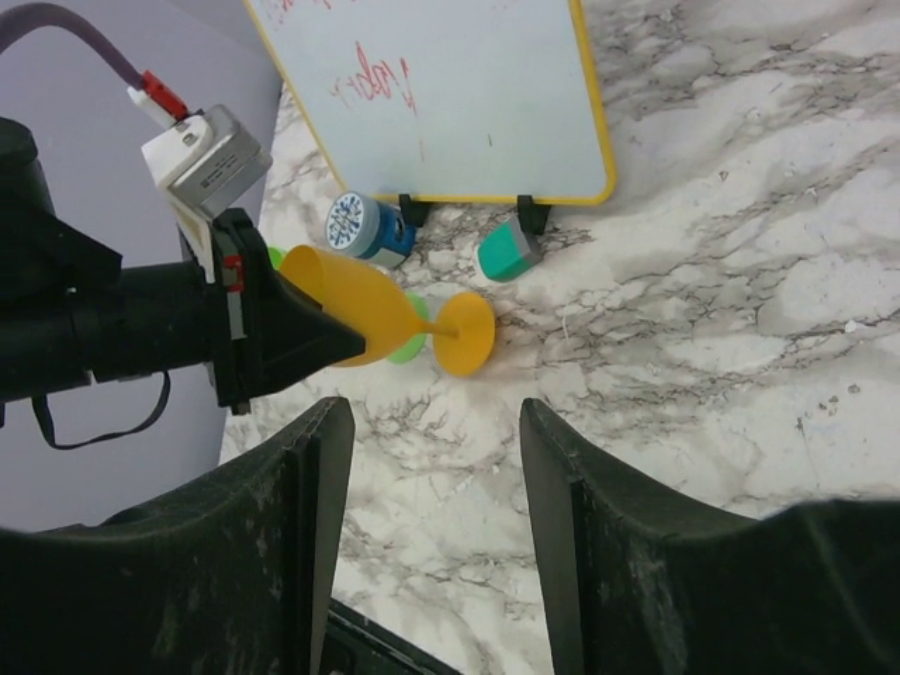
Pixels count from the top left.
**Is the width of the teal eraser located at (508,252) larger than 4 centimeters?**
Yes

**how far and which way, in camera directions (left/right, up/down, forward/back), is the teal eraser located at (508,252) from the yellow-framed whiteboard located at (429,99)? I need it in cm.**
right 6.7, down 12.4 and forward 2.1

